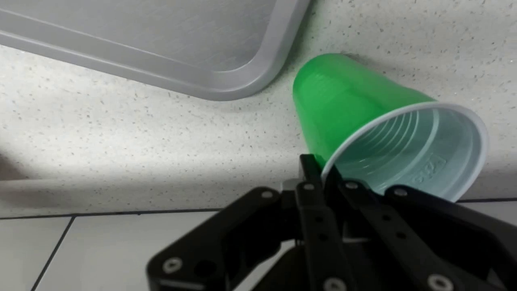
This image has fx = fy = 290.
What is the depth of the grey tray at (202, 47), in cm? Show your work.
Real size ~ 20.1 cm
Opposite edges: (24, 50), (288, 50)
Apparent size = 288 - 24 = 264 px
Distance = focal length * real size / apparent size = 290 * 20.1 / 264 = 22.1 cm
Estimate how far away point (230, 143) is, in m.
0.308
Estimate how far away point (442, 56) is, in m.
0.252
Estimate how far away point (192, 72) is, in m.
0.248
